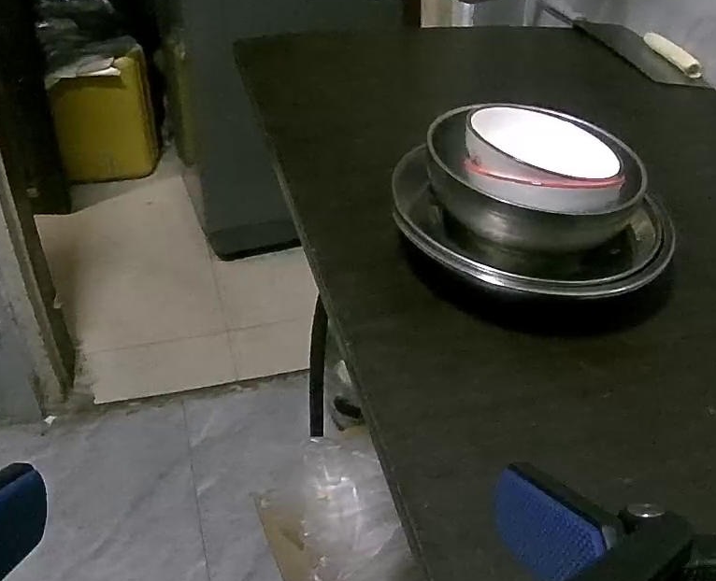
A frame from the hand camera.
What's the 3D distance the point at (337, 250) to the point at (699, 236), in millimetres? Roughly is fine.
238 mm
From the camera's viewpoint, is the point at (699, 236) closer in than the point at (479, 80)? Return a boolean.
True
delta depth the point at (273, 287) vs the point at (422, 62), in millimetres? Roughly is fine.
900 mm
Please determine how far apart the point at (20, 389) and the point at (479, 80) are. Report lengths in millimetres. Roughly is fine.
978 mm
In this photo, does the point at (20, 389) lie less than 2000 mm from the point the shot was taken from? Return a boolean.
True
